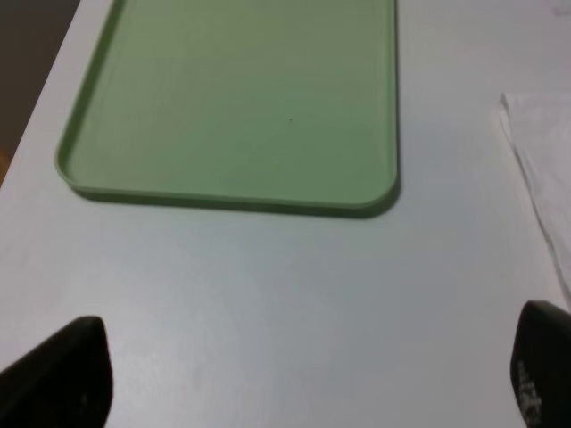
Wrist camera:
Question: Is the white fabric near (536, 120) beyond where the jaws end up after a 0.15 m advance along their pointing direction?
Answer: yes

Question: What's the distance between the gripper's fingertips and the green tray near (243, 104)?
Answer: Around 0.306 m, I'd say.

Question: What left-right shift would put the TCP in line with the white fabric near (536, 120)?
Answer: Best guess: 0.177 m to the right.

